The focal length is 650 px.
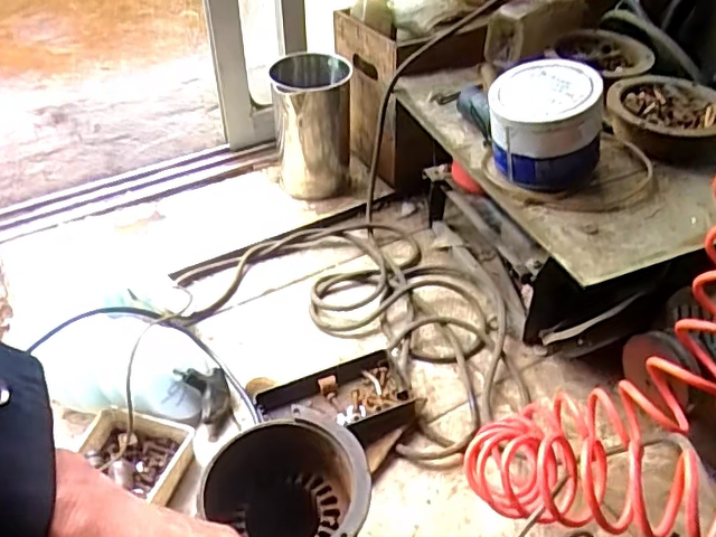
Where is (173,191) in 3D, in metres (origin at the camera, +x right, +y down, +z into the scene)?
(-0.305, -0.127, 1.072)

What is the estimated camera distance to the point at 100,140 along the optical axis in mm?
1173

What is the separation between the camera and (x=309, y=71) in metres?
1.055

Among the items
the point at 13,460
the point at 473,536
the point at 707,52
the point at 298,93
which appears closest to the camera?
the point at 13,460

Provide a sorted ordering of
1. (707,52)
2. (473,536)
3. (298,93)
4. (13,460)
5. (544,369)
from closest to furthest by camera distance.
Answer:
1. (13,460)
2. (473,536)
3. (544,369)
4. (298,93)
5. (707,52)

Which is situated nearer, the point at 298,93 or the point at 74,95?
the point at 298,93

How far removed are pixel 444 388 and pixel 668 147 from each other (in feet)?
1.340

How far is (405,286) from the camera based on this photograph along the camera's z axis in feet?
3.060

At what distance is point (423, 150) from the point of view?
1042 mm

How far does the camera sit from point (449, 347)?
0.877 m

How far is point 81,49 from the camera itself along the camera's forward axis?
1356 mm

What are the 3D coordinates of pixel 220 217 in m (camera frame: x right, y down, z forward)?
(-0.222, -0.082, 1.049)

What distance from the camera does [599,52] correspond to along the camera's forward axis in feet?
3.190

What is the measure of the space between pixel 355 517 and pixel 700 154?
613 mm

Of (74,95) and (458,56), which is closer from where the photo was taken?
(458,56)

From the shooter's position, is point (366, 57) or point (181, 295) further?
point (366, 57)

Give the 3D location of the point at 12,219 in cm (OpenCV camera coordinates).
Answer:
(-56.5, -8.0, 105.9)

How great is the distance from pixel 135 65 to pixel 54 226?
1.525 ft

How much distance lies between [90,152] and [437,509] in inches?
34.03

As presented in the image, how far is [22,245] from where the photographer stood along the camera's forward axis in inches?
41.23

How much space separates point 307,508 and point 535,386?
0.374 m

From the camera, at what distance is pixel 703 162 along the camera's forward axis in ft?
2.612

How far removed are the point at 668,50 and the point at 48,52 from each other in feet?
4.004
